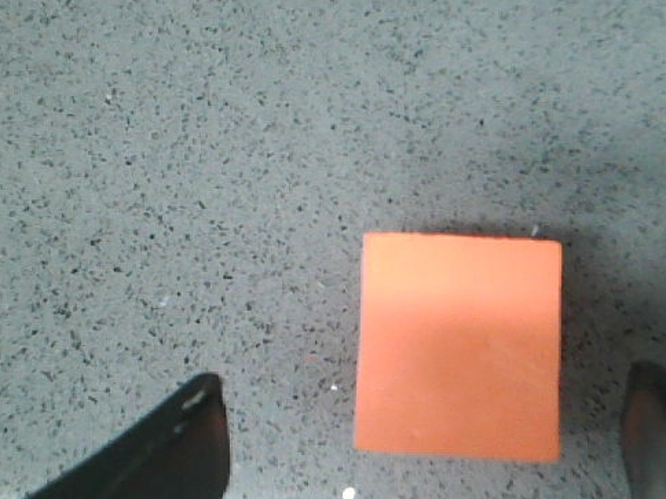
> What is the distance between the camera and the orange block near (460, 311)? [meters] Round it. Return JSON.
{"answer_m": 0.20}
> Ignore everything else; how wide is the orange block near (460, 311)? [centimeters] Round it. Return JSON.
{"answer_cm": 6}
